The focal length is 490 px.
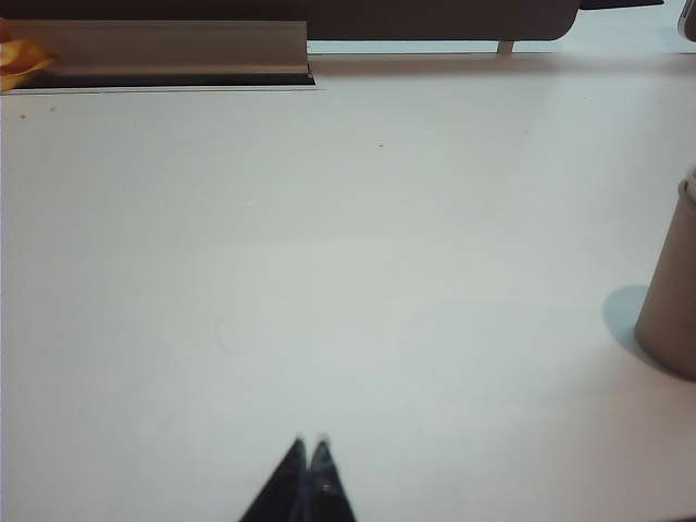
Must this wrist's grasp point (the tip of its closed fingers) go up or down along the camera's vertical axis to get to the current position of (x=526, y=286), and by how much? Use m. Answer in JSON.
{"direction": "up", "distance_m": 0.022}

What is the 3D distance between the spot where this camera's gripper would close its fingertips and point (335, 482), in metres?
0.134

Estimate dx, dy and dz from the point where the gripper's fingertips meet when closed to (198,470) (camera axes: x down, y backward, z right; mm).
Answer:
(54, -123, -61)

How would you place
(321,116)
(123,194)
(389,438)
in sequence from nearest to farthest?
(389,438) < (123,194) < (321,116)

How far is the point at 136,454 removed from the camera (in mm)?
223

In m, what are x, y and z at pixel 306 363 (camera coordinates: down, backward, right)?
(0.055, -0.269, -0.028)

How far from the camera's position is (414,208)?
1.321 ft

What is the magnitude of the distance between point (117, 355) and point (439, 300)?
0.189 metres

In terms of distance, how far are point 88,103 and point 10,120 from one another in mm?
79

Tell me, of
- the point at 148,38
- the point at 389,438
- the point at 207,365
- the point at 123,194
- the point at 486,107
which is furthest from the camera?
the point at 148,38

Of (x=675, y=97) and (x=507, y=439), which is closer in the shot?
(x=507, y=439)

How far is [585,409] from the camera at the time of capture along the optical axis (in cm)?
25.2

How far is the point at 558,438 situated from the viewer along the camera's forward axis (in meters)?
0.238

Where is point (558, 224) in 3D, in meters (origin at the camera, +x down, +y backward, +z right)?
(-0.030, -0.391, 0.159)

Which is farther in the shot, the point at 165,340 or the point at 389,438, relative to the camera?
the point at 165,340

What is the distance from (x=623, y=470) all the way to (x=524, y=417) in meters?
0.047

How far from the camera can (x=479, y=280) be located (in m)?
0.332

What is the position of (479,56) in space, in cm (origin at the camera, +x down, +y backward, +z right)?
(-32.0, -76.9, 18.9)

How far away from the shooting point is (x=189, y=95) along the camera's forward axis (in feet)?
1.928

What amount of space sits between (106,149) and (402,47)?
0.505 meters

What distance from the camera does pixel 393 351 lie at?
27.8 cm

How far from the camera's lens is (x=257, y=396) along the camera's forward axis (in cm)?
25.1

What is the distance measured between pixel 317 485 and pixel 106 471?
7.01 inches

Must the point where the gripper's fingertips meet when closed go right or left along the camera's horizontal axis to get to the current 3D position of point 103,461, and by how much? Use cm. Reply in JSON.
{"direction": "left", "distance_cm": 10.3}

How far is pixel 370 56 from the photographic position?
751mm

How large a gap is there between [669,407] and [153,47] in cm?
68.6

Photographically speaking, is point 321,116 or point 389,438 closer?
point 389,438
